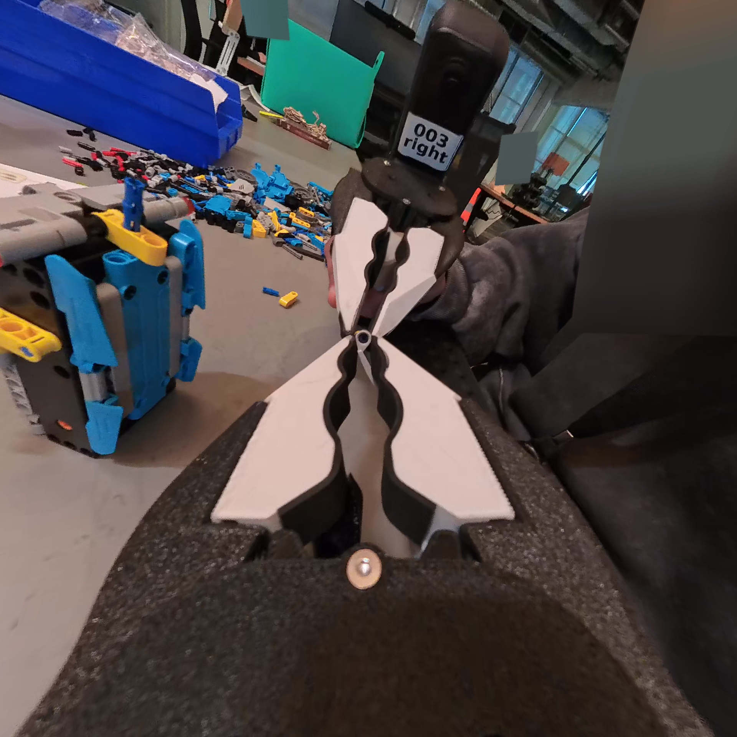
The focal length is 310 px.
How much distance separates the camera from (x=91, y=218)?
0.100m

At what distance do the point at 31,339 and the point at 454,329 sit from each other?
0.343 meters

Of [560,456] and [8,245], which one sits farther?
[560,456]

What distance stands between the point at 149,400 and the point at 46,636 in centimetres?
9.3

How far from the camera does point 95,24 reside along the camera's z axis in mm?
421

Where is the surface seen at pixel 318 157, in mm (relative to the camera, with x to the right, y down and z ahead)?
(-146, -613, 898)

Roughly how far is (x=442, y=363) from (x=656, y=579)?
0.221 meters

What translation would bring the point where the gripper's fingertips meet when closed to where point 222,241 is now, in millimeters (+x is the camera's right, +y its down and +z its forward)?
(-164, -129, 195)

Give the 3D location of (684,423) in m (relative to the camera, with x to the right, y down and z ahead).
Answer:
(0.232, 0.040, 0.227)

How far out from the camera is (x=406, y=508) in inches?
2.83

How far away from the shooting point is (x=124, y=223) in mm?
103

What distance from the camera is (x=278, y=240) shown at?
38.8cm

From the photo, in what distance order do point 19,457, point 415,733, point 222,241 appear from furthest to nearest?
point 222,241
point 19,457
point 415,733

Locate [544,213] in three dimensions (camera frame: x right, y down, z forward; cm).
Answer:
(194.2, -171.0, 340.5)

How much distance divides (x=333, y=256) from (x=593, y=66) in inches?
283.74

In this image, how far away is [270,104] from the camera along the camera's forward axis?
1177mm

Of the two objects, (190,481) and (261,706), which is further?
(190,481)

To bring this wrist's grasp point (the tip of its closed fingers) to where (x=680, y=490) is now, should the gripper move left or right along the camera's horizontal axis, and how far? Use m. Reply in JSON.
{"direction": "right", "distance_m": 0.221}

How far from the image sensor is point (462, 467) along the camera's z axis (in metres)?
0.074

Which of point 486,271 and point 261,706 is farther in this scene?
point 486,271

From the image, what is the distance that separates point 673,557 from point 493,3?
23.458 feet

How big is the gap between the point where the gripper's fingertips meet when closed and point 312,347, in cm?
13.4

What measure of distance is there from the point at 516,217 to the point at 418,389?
3.955m

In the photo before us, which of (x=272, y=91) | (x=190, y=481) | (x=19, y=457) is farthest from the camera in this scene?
(x=272, y=91)

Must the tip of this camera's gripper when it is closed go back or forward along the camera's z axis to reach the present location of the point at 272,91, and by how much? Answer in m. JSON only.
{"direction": "forward", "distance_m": 1.002}

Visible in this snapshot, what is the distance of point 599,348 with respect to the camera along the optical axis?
0.916ft

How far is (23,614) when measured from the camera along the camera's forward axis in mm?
110
